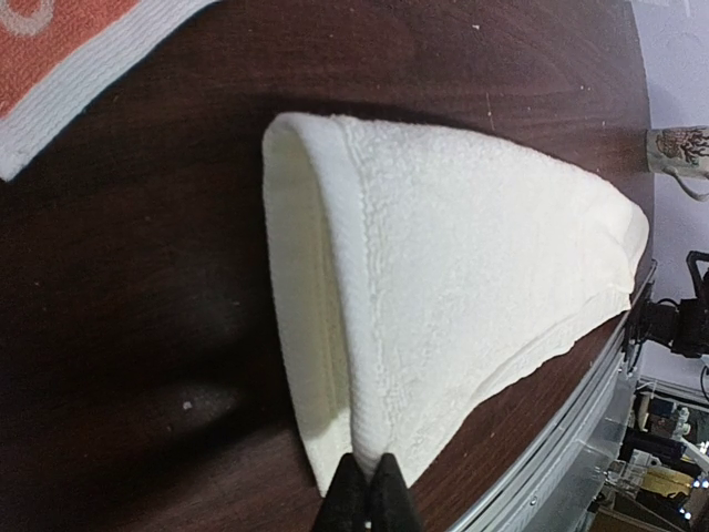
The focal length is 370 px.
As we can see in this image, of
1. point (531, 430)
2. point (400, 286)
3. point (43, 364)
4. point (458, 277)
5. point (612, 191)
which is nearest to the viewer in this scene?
point (43, 364)

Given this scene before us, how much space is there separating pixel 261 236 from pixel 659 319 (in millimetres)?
611

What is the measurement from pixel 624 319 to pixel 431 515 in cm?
41.8

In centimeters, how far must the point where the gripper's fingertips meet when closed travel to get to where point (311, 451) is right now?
3.3

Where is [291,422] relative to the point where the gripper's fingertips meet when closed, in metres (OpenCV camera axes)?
(-0.025, -0.005, 0.022)

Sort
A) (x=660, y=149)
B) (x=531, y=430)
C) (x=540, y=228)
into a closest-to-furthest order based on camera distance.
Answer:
(x=540, y=228) < (x=531, y=430) < (x=660, y=149)

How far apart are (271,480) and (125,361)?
2.56 inches

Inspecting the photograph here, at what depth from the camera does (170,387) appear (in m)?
0.088

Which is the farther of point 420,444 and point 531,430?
point 531,430

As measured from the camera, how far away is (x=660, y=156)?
1.456 feet

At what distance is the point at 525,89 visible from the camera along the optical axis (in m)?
0.181

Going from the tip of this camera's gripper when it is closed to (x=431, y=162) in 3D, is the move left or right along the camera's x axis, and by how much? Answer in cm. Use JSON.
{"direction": "right", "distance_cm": 2.2}

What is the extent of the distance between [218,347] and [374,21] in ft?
0.393

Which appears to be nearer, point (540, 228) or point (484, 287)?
point (484, 287)

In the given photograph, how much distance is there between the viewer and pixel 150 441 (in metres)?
0.085

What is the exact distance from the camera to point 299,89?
10.0cm

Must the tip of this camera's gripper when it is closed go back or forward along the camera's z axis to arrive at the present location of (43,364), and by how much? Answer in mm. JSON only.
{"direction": "back", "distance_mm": 27}

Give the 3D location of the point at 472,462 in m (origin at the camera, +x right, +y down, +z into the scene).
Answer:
(0.066, 0.112, 0.200)

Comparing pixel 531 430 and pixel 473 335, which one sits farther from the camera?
pixel 531 430

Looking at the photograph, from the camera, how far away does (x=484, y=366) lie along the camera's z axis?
17.3 centimetres

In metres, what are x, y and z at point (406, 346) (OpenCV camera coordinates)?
(0.015, 0.024, 0.129)

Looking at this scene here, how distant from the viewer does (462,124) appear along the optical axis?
0.148 metres

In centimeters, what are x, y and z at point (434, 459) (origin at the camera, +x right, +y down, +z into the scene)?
(3.6, 9.3, 17.2)

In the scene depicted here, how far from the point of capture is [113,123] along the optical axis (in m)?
0.070

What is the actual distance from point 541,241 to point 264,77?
6.47 inches

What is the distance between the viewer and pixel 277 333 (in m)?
0.108
